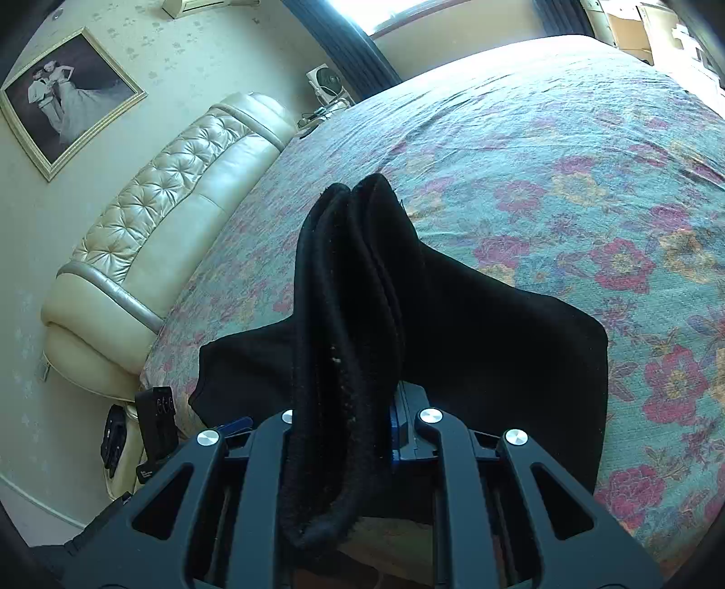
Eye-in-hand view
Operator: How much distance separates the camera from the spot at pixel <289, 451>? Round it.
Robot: 0.06 m
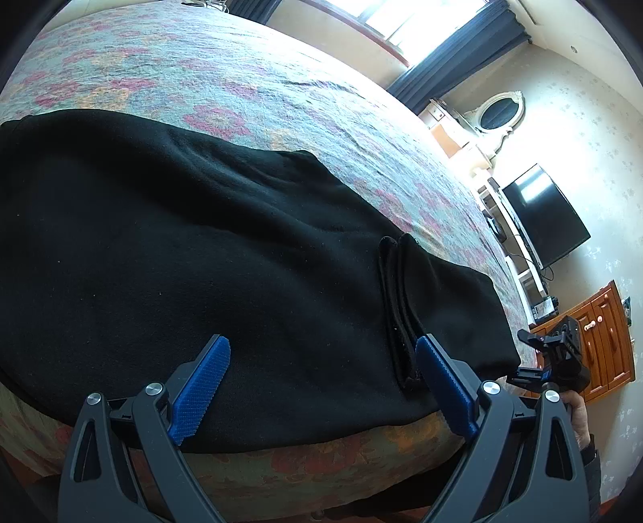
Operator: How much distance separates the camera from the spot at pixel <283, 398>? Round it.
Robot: 0.13 m
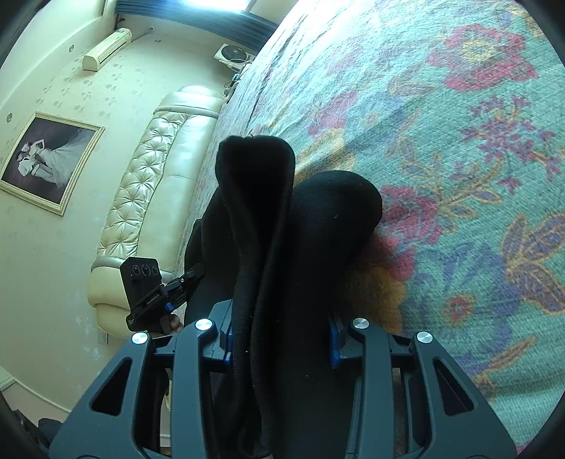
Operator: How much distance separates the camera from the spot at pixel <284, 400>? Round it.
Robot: 0.07 m
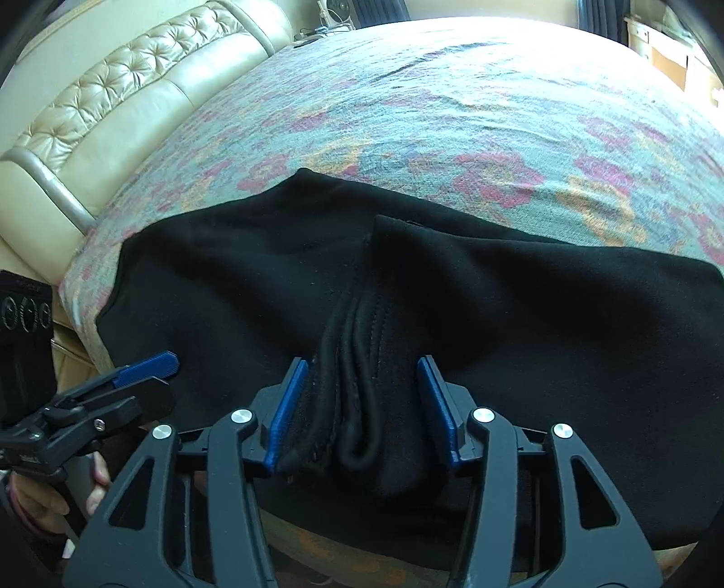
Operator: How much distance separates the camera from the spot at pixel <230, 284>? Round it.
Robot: 0.19 m
